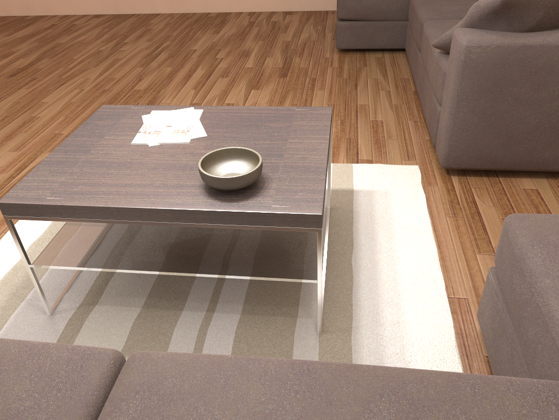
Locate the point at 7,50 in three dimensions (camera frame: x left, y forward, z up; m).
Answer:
(2.98, 5.31, 1.75)

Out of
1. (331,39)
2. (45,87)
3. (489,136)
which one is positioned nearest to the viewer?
(489,136)

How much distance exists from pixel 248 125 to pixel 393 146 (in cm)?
130

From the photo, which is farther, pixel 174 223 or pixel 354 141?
pixel 354 141

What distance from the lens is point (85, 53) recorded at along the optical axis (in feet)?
16.6

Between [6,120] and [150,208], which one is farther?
[6,120]

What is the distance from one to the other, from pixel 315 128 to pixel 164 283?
93 centimetres

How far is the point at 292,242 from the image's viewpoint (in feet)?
6.13

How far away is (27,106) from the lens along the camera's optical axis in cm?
390

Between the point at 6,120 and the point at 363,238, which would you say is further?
the point at 6,120

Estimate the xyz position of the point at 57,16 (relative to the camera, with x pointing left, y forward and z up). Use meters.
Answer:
(3.02, 6.58, 2.62)

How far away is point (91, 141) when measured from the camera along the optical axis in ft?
6.62

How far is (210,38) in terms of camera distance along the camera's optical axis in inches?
210

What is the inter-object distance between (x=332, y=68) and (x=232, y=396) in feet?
12.4

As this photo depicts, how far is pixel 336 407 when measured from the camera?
95 cm

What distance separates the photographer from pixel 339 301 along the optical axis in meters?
1.96

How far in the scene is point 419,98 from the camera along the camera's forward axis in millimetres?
3523

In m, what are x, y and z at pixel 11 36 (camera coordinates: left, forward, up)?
(3.20, 5.78, 2.06)

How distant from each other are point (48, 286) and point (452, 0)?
11.4 feet

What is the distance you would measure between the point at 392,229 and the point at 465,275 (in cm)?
42

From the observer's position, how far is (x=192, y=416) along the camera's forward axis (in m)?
0.95

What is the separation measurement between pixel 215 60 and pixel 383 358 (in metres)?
3.69

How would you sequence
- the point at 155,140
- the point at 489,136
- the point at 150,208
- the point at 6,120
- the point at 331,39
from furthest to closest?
the point at 331,39
the point at 6,120
the point at 489,136
the point at 155,140
the point at 150,208
